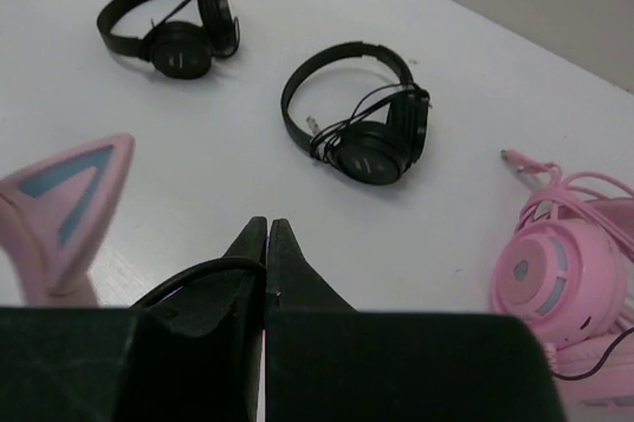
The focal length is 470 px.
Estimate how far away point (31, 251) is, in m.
0.132
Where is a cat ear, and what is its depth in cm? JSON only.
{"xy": [65, 195], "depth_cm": 14.2}
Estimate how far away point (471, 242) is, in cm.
44.4
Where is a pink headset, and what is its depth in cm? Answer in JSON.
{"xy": [558, 278], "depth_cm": 33.2}
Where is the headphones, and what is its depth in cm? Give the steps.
Location: (180, 47)
Edge pixels: (121, 55), (228, 1)
Apparent size = √((228 − 121)² + (55 − 1)²) = 120 px
Real size ≈ 13.2 cm
Depth = focal length × real size / apparent size = 470 × 13.2 / 120 = 51.7 cm
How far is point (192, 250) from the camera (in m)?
0.421
